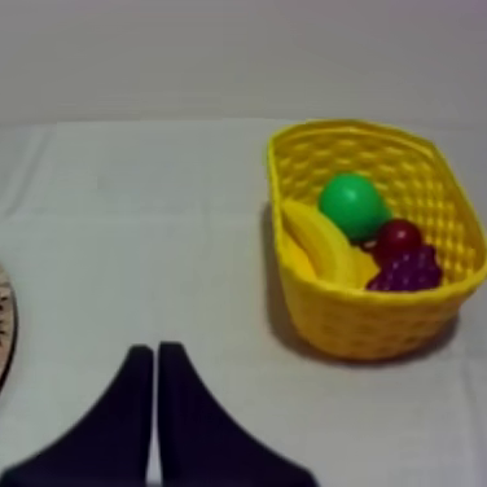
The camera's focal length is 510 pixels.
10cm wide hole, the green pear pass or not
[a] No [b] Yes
[b] Yes
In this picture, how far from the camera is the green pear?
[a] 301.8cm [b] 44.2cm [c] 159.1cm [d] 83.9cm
[b] 44.2cm
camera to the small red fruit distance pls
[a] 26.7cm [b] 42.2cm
[b] 42.2cm
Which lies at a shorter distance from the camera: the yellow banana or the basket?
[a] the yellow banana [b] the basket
[b] the basket
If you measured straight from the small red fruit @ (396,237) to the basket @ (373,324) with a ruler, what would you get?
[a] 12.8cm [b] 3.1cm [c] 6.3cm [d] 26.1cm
[a] 12.8cm
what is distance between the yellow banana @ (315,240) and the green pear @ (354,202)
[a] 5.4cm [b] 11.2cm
[a] 5.4cm
